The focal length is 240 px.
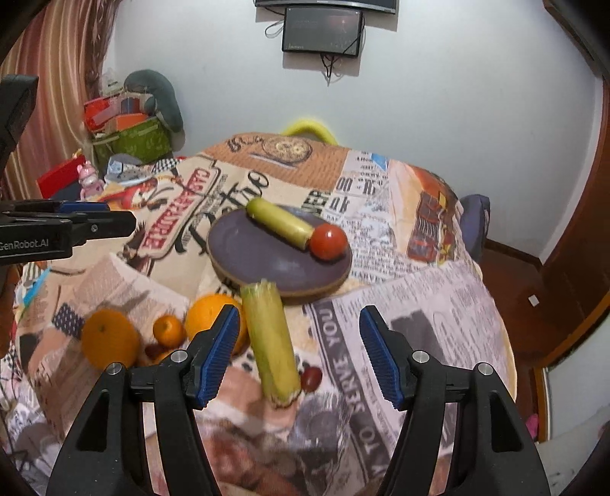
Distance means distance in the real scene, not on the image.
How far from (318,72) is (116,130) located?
120.0cm

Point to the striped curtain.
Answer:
(57, 76)

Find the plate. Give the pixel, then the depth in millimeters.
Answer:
(266, 263), 298 millimeters

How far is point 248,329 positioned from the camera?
20.1 centimetres

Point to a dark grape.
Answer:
(312, 375)

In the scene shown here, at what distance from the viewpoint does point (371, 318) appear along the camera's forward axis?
98 mm

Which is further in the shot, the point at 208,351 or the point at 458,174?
the point at 458,174

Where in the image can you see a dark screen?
(322, 32)

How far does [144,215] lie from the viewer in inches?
13.38

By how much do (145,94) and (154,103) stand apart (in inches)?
3.93

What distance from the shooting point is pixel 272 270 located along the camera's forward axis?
0.945ft

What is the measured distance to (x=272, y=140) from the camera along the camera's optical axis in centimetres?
57.3

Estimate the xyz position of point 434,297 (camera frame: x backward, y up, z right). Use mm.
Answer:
(-275, -60, 181)

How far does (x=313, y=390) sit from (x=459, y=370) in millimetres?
159

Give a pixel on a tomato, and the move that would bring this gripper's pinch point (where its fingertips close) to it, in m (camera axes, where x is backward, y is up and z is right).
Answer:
(327,237), offset (-0.166, 0.056, 0.036)

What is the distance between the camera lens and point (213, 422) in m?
0.16

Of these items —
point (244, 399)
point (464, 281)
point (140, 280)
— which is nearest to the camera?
point (244, 399)

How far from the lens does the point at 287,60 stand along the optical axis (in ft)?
3.14

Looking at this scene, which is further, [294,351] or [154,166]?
[154,166]

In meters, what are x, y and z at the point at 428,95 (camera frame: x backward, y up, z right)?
(-0.897, 0.827, 0.684)

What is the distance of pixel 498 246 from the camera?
51.48 inches

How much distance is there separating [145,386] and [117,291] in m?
0.26

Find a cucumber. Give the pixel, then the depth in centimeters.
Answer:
[280, 223], 32.3 centimeters
